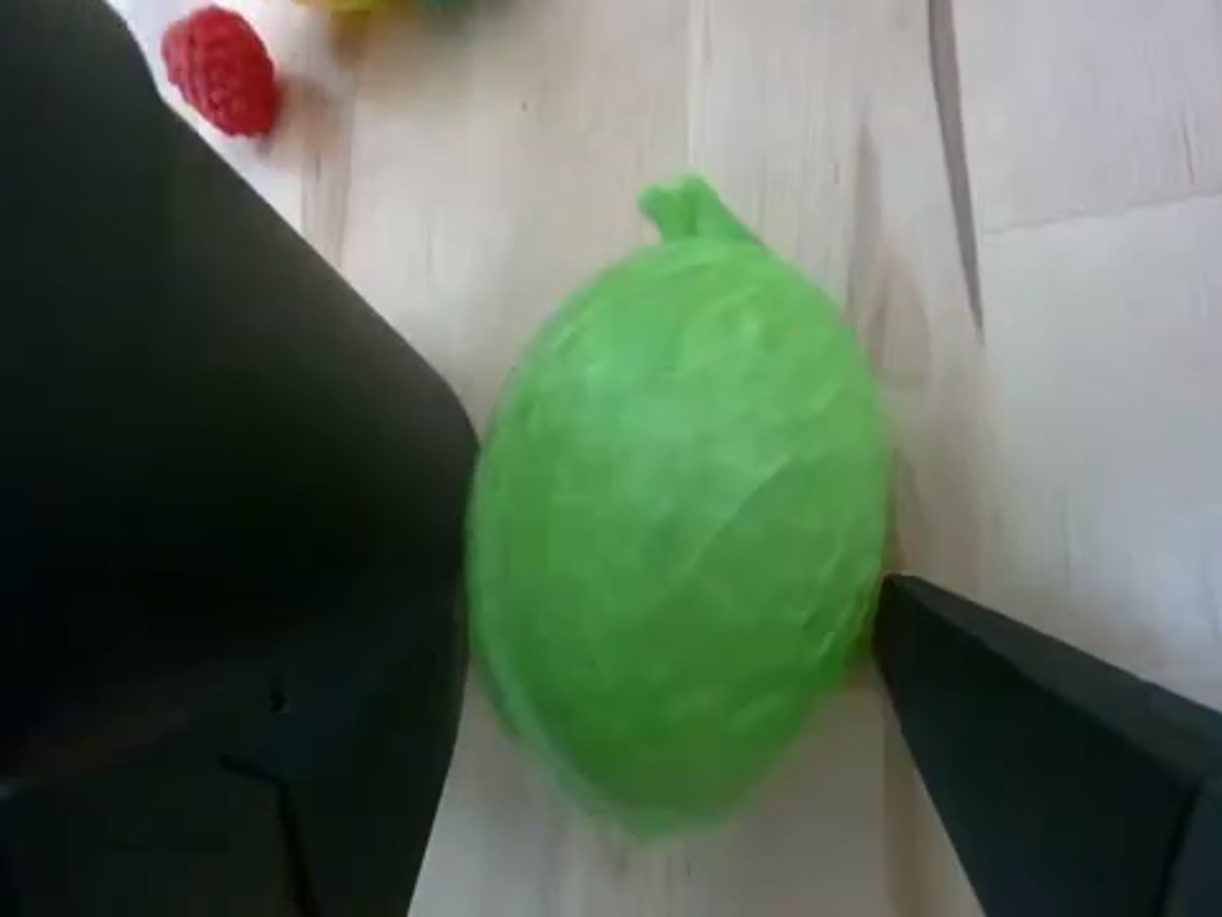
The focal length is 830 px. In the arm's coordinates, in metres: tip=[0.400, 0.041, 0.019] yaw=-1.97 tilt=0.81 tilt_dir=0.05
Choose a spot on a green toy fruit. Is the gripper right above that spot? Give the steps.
Green toy fruit: pixel (670, 520)
Spot straight below the gripper: (679, 609)
Gap right in the picture ≈ 0.006 m
Gap up in the picture ≈ 0.007 m
Picture right, in the arm's axes = (cos(yaw), sin(yaw)) = (cos(-1.97), sin(-1.97)) = (-0.389, -0.921)
Picture up, in the arm's axes = (-sin(yaw), cos(yaw)) = (0.921, -0.389)
Move = gap right × picture right + gap up × picture up = 0.006 × (-0.389, -0.921) + 0.007 × (0.921, -0.389) = (0.004, -0.008) m
Goal = tip + move = (0.400, 0.041) + (0.004, -0.008) = (0.404, 0.033) m
Length of the move = √(0.004² + (-0.008)²) = 0.009 m
Lined up (within 0.02 m)? 0.009 < 0.02, so yes
